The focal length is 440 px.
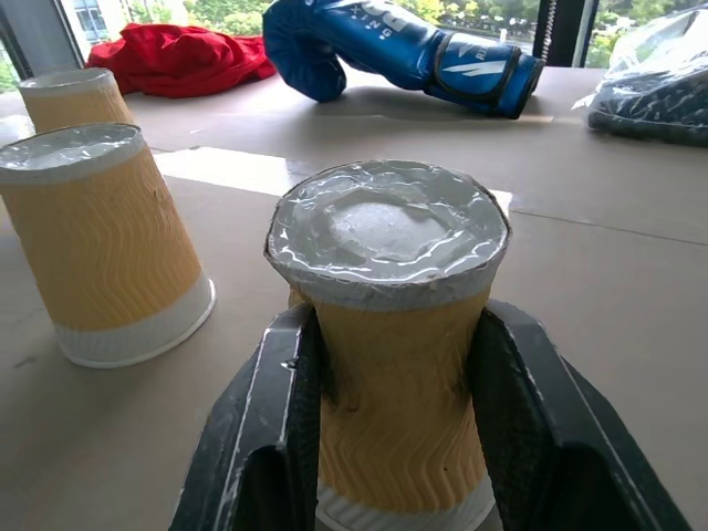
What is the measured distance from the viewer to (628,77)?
0.387 meters

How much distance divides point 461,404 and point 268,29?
45.4 cm

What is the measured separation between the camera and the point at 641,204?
251 mm

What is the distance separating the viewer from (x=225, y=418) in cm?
6.3

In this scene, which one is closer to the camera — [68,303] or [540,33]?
[68,303]

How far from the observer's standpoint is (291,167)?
343mm

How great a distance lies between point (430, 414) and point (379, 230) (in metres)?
0.038

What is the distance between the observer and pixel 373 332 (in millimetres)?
79

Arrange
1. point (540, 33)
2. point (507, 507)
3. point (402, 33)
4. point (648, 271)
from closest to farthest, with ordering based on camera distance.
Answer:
point (507, 507)
point (648, 271)
point (402, 33)
point (540, 33)

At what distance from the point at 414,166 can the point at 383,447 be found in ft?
0.209

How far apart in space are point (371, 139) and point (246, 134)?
12.3cm

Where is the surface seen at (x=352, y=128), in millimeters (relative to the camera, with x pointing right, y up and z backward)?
(4, 127, -409)

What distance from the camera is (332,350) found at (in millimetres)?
86

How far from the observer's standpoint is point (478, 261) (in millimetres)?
76

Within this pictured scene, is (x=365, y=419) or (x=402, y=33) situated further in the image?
(x=402, y=33)

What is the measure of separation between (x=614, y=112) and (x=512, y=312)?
14.14 inches

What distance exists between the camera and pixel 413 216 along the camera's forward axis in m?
0.091

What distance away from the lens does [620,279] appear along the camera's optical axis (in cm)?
20.0

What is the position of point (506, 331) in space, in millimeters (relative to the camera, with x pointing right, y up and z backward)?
(27, -11, -76)

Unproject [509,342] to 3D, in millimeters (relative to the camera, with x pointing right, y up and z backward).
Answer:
(27, -13, -74)

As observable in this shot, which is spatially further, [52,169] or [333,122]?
[333,122]

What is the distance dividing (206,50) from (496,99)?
36.1cm

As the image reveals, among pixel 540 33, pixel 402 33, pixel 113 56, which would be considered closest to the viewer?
pixel 402 33
